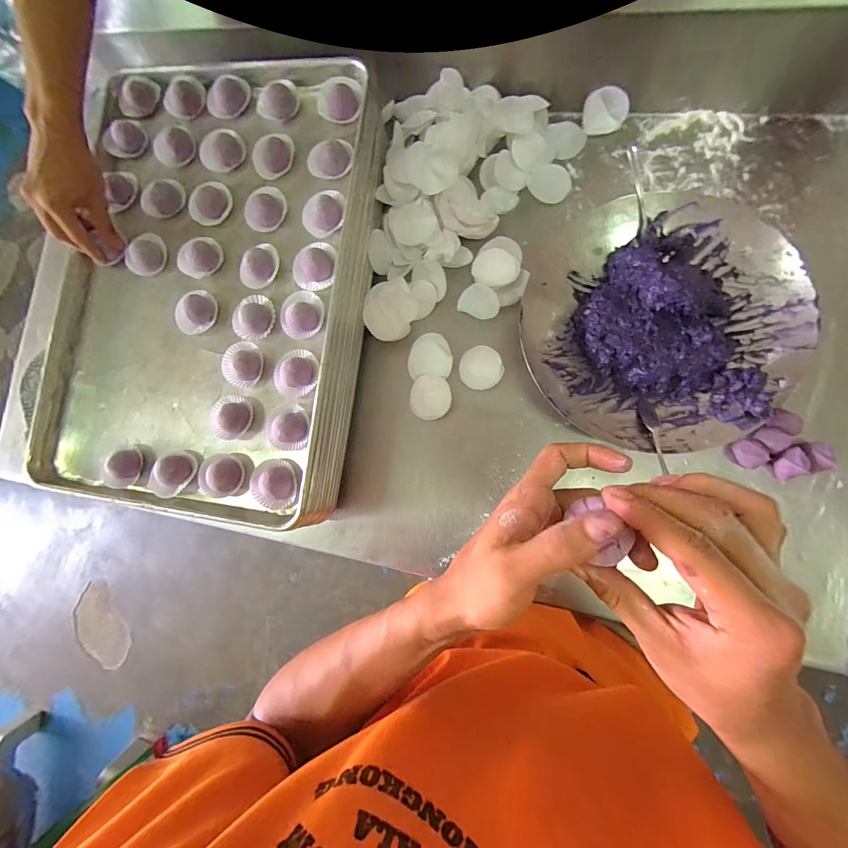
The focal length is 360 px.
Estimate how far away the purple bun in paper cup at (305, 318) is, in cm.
45.2
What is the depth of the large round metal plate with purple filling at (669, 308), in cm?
44.4
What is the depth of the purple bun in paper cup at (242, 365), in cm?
45.7
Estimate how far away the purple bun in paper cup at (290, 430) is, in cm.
43.9
